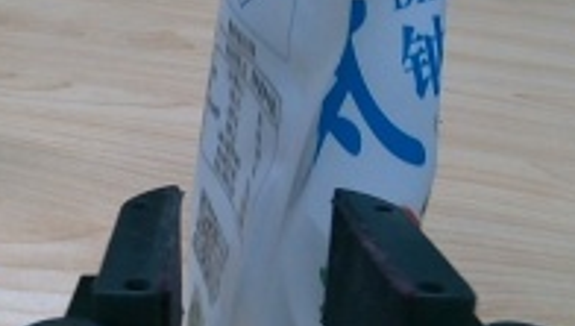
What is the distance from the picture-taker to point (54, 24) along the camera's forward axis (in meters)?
0.380

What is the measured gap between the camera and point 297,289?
0.098 meters

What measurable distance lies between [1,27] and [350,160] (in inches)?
13.31

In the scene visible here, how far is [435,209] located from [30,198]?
0.526ft

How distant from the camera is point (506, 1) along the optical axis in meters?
0.443

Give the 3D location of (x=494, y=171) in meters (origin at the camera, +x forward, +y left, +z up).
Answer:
(0.283, -0.086, -0.004)

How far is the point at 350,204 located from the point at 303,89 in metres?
0.018

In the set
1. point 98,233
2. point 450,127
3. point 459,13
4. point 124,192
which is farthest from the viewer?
point 459,13

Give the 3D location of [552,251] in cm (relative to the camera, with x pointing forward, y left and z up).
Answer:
(24.3, -9.5, -3.3)

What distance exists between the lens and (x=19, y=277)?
8.25 inches

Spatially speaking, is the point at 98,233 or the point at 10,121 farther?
the point at 10,121

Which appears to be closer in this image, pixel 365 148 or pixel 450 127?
pixel 365 148

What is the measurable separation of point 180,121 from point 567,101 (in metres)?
0.191

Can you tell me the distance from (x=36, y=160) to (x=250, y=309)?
0.198m

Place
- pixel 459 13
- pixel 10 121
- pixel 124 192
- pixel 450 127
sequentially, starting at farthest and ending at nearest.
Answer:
pixel 459 13 → pixel 450 127 → pixel 10 121 → pixel 124 192

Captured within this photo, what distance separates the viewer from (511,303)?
0.220 metres

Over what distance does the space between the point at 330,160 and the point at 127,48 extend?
28.4 cm

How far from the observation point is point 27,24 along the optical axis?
378 mm

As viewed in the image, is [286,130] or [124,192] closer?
[286,130]

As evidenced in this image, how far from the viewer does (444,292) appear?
0.073m

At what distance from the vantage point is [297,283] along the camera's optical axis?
9.8cm

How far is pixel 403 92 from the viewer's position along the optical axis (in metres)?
0.102

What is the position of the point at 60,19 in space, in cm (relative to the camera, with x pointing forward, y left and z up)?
(38.9, 14.1, 8.9)
